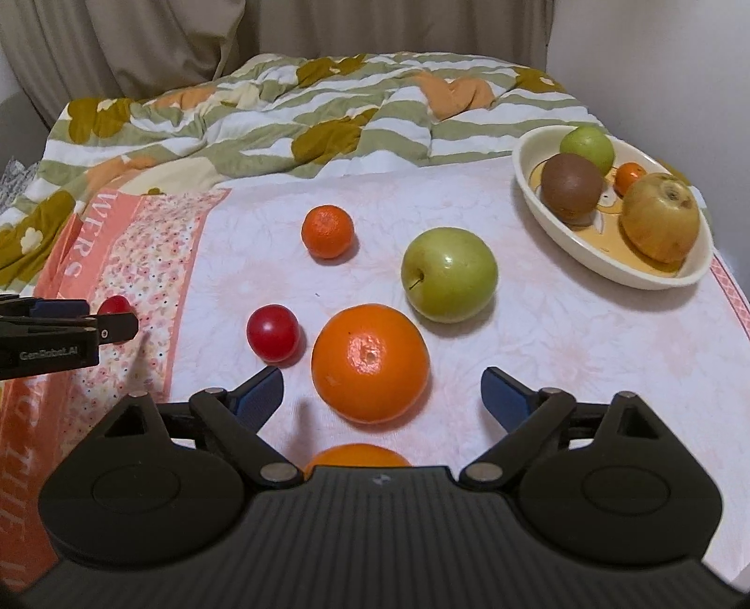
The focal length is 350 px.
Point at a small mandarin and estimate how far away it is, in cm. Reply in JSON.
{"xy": [327, 231], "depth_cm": 22.6}
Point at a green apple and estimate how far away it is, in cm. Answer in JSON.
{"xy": [449, 274], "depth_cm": 17.9}
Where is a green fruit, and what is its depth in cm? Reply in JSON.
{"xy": [588, 149], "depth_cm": 24.7}
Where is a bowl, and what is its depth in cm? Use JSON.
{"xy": [609, 274], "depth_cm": 20.1}
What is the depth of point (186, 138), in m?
0.713
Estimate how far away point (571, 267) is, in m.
0.229
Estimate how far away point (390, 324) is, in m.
0.162
